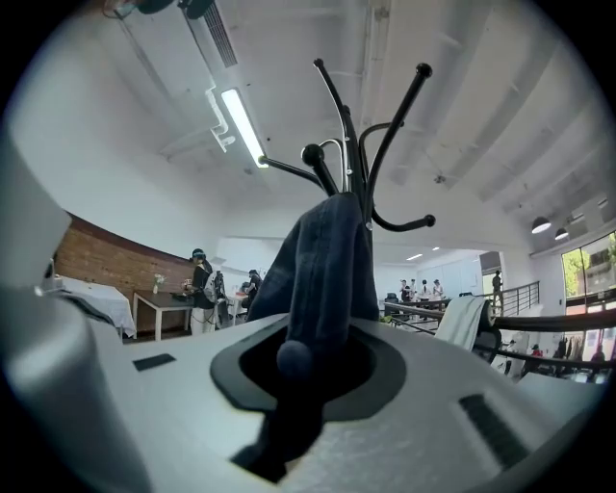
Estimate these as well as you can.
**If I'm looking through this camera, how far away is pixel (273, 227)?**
Roughly 316 centimeters from the viewpoint.

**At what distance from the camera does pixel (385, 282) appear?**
Pixel (385, 282) sits about 491 centimeters away.

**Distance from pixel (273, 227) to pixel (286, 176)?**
The distance is about 114 centimeters.

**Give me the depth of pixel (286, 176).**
Looks like 289 centimeters.

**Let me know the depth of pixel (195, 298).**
It's roughly 180 centimeters from the lens.

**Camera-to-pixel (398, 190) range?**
293 centimeters, roughly.

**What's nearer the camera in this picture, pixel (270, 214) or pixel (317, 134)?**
Pixel (317, 134), by the look of it.

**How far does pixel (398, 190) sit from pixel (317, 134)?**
I get 223 centimeters.

